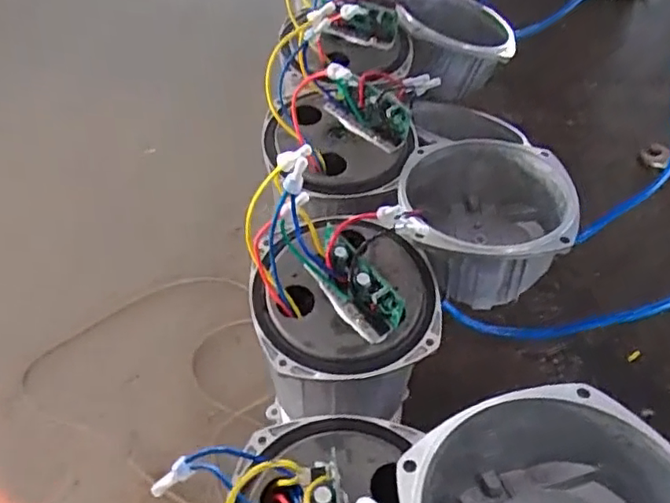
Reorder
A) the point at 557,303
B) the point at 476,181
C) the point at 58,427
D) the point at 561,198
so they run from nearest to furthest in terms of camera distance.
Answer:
1. the point at 561,198
2. the point at 476,181
3. the point at 557,303
4. the point at 58,427

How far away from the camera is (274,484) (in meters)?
0.344

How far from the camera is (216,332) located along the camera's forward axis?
1586mm

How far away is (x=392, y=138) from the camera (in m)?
0.509

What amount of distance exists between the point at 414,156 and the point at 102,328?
1374mm

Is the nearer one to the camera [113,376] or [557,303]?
[557,303]

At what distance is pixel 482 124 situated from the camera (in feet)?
2.207

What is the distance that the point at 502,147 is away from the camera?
0.499 metres

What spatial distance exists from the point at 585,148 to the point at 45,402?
139.1 centimetres

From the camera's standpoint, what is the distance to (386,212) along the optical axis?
415 mm

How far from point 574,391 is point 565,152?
1.694ft

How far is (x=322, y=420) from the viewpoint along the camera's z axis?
1.220 ft

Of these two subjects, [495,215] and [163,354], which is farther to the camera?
[163,354]

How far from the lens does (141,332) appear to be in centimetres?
160.5

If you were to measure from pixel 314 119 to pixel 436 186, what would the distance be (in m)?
0.130

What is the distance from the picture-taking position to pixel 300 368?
39.2 centimetres

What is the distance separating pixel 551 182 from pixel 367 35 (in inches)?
9.84

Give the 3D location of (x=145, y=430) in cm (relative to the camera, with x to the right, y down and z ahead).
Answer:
(-46.4, 43.9, 144.4)

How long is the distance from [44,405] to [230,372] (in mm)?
474

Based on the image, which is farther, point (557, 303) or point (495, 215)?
point (557, 303)

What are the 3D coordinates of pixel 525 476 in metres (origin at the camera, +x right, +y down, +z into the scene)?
(0.112, 0.132, 0.345)

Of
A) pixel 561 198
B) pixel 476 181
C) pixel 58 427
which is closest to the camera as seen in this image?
pixel 561 198

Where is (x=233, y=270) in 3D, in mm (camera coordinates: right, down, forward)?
(-294, 56, 1709)
